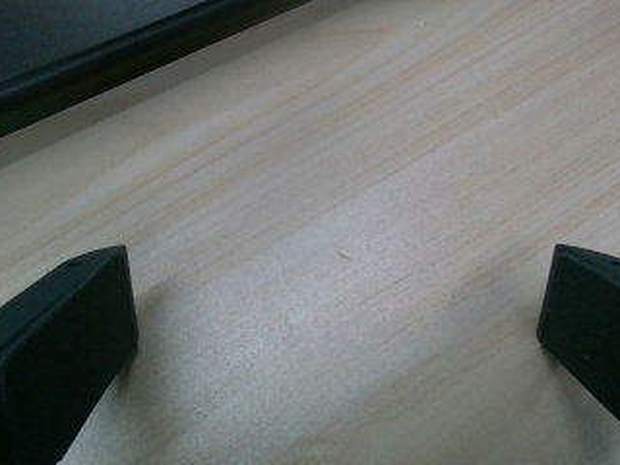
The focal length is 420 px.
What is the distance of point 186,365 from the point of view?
0.099 meters

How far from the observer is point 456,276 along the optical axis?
111 mm

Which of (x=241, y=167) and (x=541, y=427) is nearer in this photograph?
(x=541, y=427)

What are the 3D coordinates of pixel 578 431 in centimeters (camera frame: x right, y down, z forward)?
(6.0, 4.5, 9.6)

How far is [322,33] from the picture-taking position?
151mm

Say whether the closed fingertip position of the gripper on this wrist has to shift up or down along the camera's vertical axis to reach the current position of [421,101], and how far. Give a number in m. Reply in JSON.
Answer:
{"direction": "up", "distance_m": 0.050}

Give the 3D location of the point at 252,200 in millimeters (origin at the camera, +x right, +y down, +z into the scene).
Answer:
(-16, -9, 119)

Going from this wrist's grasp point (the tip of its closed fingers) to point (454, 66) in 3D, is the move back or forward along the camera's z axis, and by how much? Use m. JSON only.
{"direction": "forward", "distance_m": 0.033}

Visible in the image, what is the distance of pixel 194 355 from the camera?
10.0 centimetres

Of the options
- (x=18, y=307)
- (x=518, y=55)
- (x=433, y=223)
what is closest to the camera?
(x=18, y=307)

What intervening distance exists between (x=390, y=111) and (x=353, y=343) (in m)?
0.075

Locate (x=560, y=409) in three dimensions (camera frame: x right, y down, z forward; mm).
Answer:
(57, 41, 98)

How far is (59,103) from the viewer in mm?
125

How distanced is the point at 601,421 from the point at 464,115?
0.091m

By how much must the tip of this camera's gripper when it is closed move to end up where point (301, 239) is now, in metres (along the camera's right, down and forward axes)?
(-0.008, -0.006, 0.000)

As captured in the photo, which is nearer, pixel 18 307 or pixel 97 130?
pixel 18 307

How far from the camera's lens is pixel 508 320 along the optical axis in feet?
0.350

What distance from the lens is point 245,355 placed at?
0.100 metres

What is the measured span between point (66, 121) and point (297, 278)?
8.9cm

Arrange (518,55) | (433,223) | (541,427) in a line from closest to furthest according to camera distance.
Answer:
(541,427) < (433,223) < (518,55)

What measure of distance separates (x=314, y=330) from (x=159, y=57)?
0.329ft

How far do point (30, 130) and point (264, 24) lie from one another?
0.087 metres

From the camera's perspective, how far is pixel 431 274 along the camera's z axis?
11.1cm

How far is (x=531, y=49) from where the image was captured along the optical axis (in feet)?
0.499

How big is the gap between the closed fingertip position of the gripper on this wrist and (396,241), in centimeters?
1.9

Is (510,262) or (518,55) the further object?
(518,55)

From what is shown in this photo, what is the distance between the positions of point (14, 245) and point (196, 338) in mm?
57
